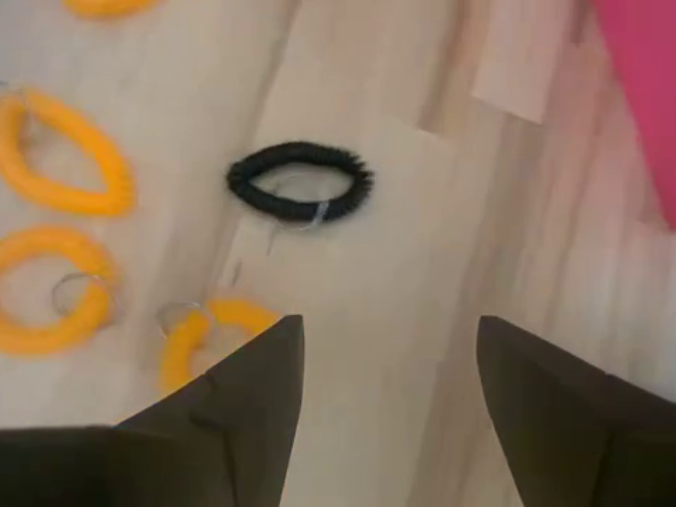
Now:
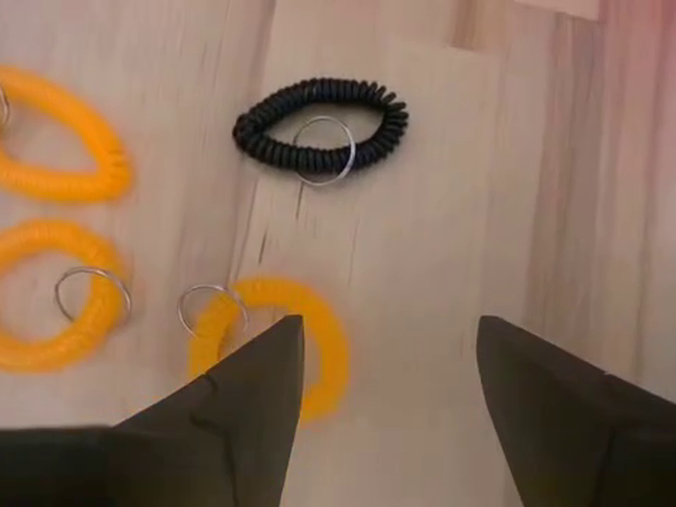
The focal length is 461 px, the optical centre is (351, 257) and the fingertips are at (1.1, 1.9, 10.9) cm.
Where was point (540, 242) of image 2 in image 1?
[467, 297]
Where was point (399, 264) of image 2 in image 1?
[349, 302]
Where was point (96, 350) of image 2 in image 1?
[83, 344]
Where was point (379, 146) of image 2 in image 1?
[348, 203]
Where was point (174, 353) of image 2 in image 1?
[149, 355]
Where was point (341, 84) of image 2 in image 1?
[320, 149]
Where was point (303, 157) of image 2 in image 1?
[280, 205]
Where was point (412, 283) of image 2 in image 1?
[358, 318]
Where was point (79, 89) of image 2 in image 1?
[98, 120]
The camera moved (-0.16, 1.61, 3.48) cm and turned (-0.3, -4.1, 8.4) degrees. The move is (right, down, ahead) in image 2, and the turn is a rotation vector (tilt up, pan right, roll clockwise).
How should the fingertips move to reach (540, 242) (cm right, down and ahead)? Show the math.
Match in image 1: (467, 297)
Lens distortion: small
With the camera's turn undone = (467, 297) rotated by (0.3, 4.1, -8.4) degrees = (507, 275)
Shift in x = 507 − 540 = -33 px
Pixels from centre = 507 − 351 = 156 px
Depth = (focal length × move right − pixels from centre × move ahead) / shift = (461 × (-0.16) − 156 × 3.48) / (-33) = (-73.76 − 542.88) / (-33) = -616.64 / (-33) = 18.7 cm
Right of the camera = (x − centre x) × depth / focal length = (540 − 351) × 18.7 / 461 = 7.7 cm
Down from the camera = (y − centre y) × depth / focal length = (242 − 257) × 18.7 / 461 = -0.6 cm
From the fingertips = (right, down, depth) − fingertips = (7.7, -0.6, 18.7) − (1.1, 1.9, 10.9) = (6.6, -2.5, 7.8) cm
Between the fingers? no
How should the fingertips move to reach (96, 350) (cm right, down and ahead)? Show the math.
Match in image 1: (83, 344)
Lens distortion: small
With the camera's turn undone = (83, 344) rotated by (0.3, 4.1, -8.4) degrees = (140, 373)
Shift in x = 140 − 96 = 44 px
Pixels from centre = 140 − 351 = -211 px
Depth = (focal length × move right − pixels from centre × move ahead) / shift = (461 × (-0.16) − (-211) × 3.48) / 44 = (-73.76 − (-734.28)) / 44 = 660.52 / 44 = 15.0 cm
Right of the camera = (x − centre x) × depth / focal length = (96 − 351) × 15.0 / 461 = -8.3 cm
Down from the camera = (y − centre y) × depth / focal length = (350 − 257) × 15.0 / 461 = 3.0 cm
From the fingertips = (right, down, depth) − fingertips = (-8.3, 3.0, 15.0) − (1.1, 1.9, 10.9) = (-9.4, 1.1, 4.1) cm
Between the fingers? no
